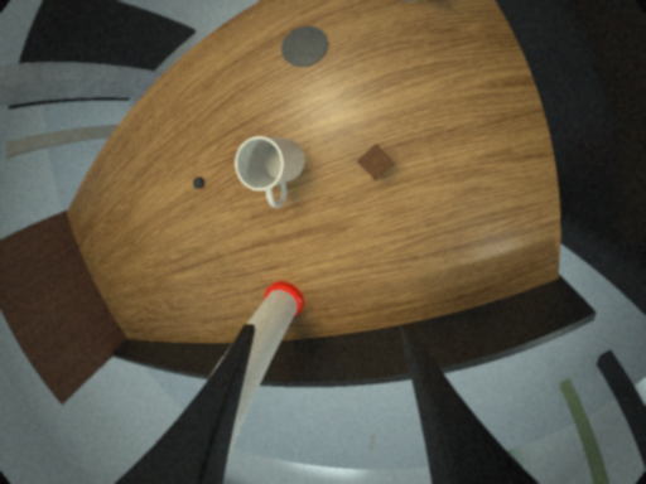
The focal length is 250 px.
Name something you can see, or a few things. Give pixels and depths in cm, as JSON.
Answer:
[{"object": "cube", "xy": [376, 161], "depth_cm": 34.9}, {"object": "cap", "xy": [198, 183], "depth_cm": 47.1}, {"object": "mug", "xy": [266, 164], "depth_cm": 43.0}, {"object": "coaster", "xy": [304, 46], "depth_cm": 33.2}]

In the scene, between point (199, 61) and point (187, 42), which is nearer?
point (199, 61)

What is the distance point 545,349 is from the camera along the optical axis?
4.276 feet

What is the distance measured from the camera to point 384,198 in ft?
1.335

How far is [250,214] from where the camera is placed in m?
0.482

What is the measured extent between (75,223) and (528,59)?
5.813 ft

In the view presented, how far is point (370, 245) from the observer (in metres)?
0.444

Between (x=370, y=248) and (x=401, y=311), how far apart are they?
15.7 cm

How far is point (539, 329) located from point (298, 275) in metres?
0.487

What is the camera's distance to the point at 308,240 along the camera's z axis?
47.0cm

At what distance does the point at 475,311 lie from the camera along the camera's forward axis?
0.420m

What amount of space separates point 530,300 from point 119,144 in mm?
1107

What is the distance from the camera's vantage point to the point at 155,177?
1.679 feet

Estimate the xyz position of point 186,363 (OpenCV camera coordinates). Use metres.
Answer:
(-0.418, 0.372, 0.606)

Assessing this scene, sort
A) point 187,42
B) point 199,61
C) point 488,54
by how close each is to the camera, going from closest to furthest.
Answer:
point 488,54
point 199,61
point 187,42

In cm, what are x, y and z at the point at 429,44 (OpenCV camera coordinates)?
(17.7, -32.7, 28.7)

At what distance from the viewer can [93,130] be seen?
3.468 feet

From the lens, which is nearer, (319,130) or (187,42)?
(319,130)
